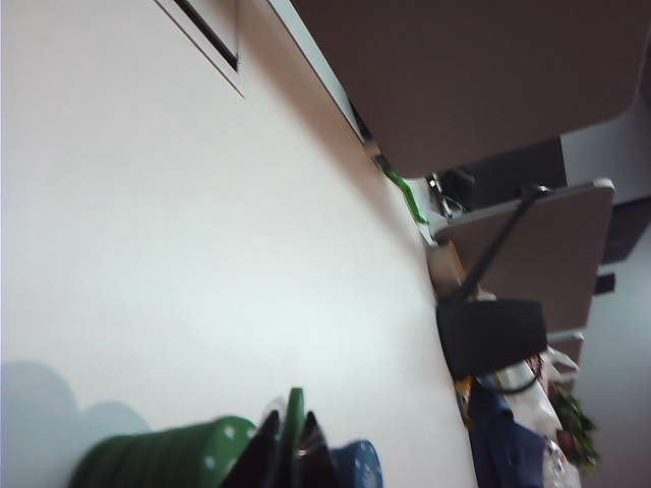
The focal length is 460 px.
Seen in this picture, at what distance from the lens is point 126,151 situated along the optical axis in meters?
0.209

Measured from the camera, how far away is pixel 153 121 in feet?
0.760

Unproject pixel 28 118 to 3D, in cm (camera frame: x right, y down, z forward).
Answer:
(-11.0, -4.6, 16.7)

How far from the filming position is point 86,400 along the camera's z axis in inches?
6.27

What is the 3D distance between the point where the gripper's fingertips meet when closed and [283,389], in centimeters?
19.2

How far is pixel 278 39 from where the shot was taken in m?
0.434

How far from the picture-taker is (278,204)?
339mm

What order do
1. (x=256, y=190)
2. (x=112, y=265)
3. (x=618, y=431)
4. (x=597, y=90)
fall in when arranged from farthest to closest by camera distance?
(x=618, y=431)
(x=597, y=90)
(x=256, y=190)
(x=112, y=265)

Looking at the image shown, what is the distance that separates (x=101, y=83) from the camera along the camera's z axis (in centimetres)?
20.5

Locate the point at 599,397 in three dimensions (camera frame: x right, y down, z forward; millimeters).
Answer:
(1554, 890, 2718)

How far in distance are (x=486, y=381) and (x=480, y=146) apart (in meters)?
0.456

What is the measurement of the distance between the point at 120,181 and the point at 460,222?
765mm

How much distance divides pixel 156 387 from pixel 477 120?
531 millimetres

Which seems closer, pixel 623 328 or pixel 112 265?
pixel 112 265

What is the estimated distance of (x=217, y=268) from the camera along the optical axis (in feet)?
0.816

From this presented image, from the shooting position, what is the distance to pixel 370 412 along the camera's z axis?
404 millimetres

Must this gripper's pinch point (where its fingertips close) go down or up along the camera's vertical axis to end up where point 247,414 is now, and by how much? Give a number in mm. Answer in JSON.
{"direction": "down", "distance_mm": 50}

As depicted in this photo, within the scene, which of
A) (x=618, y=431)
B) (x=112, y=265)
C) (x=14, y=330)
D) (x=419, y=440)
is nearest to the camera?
(x=14, y=330)

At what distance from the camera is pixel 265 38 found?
40.4 cm

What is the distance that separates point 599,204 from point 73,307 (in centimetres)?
90.8

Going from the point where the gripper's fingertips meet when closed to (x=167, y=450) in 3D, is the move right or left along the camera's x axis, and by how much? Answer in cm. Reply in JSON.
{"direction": "left", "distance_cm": 4.1}

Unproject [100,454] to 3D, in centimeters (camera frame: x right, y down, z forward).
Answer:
(-7.6, 6.9, 15.1)

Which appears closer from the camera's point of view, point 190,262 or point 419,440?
point 190,262

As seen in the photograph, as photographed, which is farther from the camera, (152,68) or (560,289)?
(560,289)

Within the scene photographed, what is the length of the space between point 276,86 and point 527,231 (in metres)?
0.685

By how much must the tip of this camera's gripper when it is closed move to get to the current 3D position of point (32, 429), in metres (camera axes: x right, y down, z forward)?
(-0.082, 0.018, 0.044)

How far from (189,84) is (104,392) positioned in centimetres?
18.0
